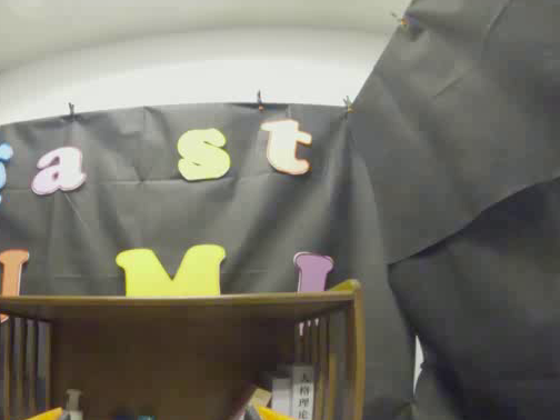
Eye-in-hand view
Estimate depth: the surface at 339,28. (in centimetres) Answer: 250.1
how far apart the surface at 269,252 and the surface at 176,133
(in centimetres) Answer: 67.4
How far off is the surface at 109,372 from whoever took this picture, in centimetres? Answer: 60.9
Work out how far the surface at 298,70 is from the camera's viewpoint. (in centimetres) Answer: 212.8
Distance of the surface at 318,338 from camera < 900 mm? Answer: Yes
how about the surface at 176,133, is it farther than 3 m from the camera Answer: No
